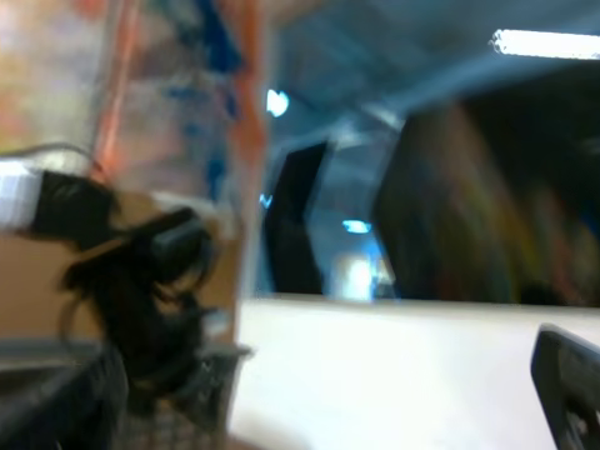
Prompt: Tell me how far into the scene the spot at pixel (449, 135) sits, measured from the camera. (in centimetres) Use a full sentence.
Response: The camera is separated from the spot at pixel (449, 135) by 93.6 centimetres.

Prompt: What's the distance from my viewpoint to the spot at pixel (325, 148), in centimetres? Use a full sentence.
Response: Measured from the camera, the spot at pixel (325, 148) is 126.2 centimetres away.

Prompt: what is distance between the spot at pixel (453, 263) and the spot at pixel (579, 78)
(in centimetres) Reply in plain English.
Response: Straight-line distance, the spot at pixel (453, 263) to the spot at pixel (579, 78): 44.2 centimetres.

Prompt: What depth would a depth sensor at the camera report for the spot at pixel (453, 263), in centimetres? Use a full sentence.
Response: From the viewpoint of this photo, the spot at pixel (453, 263) is 83.9 centimetres away.

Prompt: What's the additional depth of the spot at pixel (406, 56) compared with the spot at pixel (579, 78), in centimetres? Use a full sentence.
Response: The depth offset of the spot at pixel (406, 56) relative to the spot at pixel (579, 78) is 69.8 centimetres.

